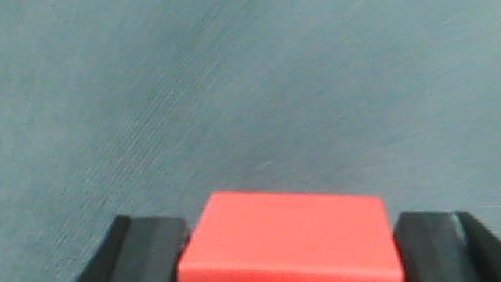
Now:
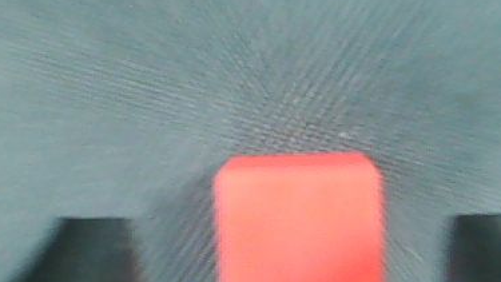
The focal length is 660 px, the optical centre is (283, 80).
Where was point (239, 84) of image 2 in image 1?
[201, 140]
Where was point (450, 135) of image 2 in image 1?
[310, 163]
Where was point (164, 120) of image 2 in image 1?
[162, 160]
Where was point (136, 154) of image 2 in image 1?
[147, 178]
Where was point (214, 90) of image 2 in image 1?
[188, 143]
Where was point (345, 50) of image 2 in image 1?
[255, 122]
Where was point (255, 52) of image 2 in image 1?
[209, 124]
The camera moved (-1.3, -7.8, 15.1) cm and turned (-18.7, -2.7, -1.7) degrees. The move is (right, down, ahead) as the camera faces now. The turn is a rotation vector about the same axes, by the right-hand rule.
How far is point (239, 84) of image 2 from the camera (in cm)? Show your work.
Same point in image 1: (201, 140)
Lens distortion: small
Corrected for the turn = (201, 140) rotated by (18.7, 2.7, 1.7) degrees = (233, -80)
Shift in y = -80 - 84 = -164 px
Pixels from centre = -80 - 80 = -160 px
Depth = (focal length · move down - pixels from centre · move ahead) / shift = (660 · (-7.8) - (-160) · 15.1) / (-164) = (-5148 - (-2416)) / (-164) = -2732 / (-164) = 16.7 cm
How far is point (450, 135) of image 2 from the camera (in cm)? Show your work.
Same point in image 1: (310, 163)
Lens distortion: small
Corrected for the turn = (310, 163) rotated by (18.7, 2.7, 1.7) degrees = (343, -53)
Shift in y = -53 - 135 = -188 px
Pixels from centre = -53 - 80 = -133 px
Depth = (focal length · move down - pixels from centre · move ahead) / shift = (660 · (-7.8) - (-133) · 15.1) / (-188) = (-5148 - (-2008.3)) / (-188) = -3139.7 / (-188) = 16.7 cm
